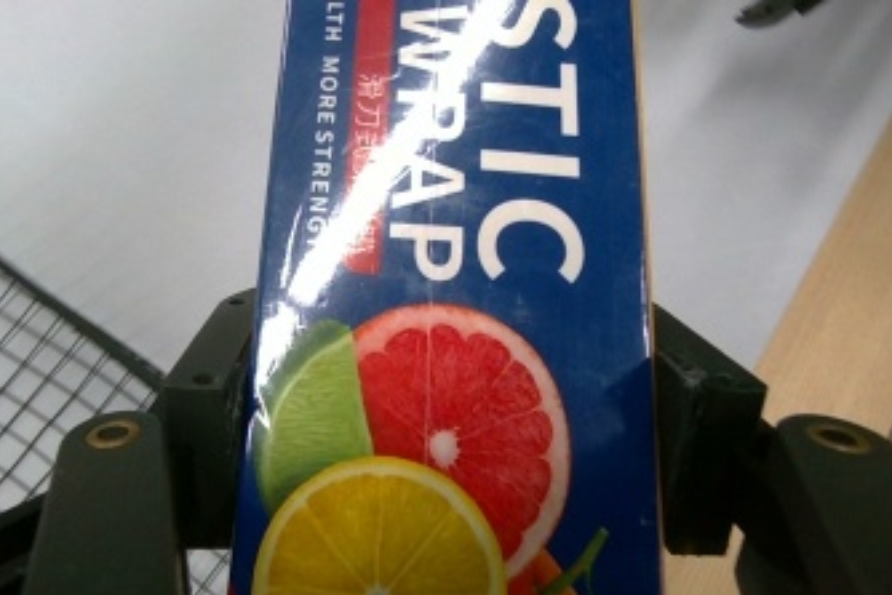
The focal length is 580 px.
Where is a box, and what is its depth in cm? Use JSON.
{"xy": [447, 510], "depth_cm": 7.4}
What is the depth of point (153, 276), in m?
0.257
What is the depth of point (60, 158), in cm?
27.0
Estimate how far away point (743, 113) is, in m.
0.288
